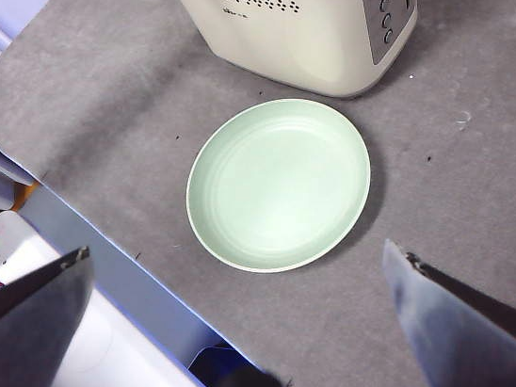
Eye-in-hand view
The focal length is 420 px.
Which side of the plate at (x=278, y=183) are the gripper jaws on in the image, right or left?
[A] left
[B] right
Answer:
A
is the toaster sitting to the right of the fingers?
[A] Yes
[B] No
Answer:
A
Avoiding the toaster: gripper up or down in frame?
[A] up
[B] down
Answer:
B
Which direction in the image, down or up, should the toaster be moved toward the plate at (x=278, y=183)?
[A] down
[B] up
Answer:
A
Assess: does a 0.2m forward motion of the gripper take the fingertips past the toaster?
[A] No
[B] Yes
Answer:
A
